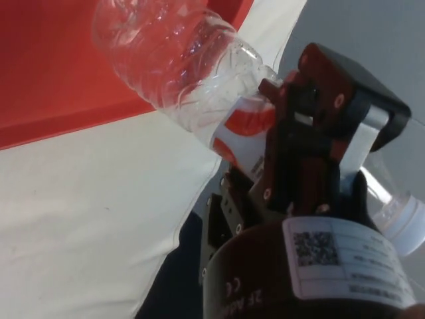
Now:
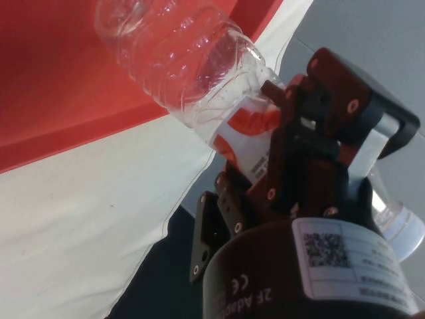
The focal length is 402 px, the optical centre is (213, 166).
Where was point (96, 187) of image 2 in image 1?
[85, 186]
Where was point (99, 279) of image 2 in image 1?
[110, 287]
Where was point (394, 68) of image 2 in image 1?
[411, 70]
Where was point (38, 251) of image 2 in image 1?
[29, 250]
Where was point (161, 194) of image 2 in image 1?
[165, 200]
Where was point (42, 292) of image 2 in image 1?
[44, 295]
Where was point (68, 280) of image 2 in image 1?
[72, 285]
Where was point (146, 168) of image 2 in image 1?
[141, 170]
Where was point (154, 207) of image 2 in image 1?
[160, 213]
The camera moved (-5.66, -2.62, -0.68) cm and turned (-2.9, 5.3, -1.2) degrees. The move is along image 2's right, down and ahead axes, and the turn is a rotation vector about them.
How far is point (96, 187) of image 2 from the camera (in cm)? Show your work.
Same point in image 1: (85, 186)
Lens distortion: small
Without the rotation = (85, 186) rotated by (2.9, -5.3, 1.2) degrees = (43, 163)
Parallax in x = 43 - 96 = -53 px
Pixels from centre = 43 - 213 = -170 px
Depth = (focal length * move right - pixels from centre * move ahead) / parallax = (402 * (-5.66) - (-170) * (-0.68)) / (-53) = (-2275.32 - 115.6) / (-53) = -2390.92 / (-53) = 45.1 cm
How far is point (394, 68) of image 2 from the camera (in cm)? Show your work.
Same point in image 1: (411, 70)
Lens distortion: small
Without the rotation = (411, 70) rotated by (2.9, -5.3, 1.2) degrees = (371, 56)
Parallax in x = 371 - 394 = -23 px
Pixels from centre = 371 - 213 = 158 px
Depth = (focal length * move right - pixels from centre * move ahead) / parallax = (402 * (-5.66) - 158 * (-0.68)) / (-23) = (-2275.32 - (-107.44)) / (-23) = -2167.88 / (-23) = 94.3 cm
